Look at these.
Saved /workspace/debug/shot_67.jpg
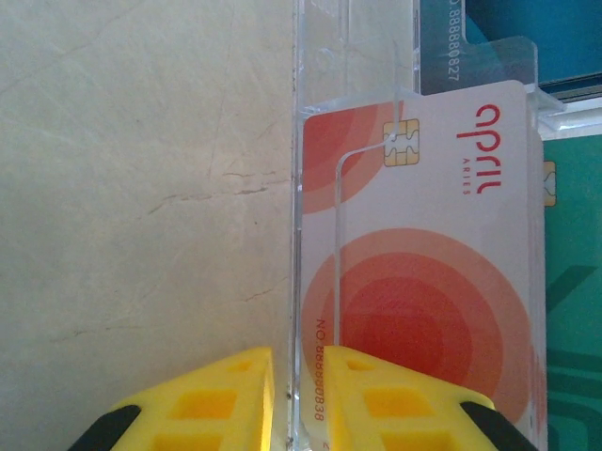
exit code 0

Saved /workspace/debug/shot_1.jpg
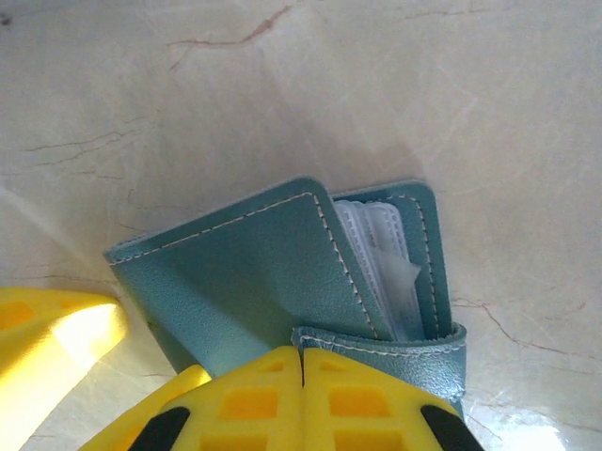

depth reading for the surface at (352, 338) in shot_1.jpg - 0.082 meters
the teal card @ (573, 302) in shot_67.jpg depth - 0.096 meters
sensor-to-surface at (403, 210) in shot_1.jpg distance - 0.079 meters
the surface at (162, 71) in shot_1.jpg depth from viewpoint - 0.077 meters
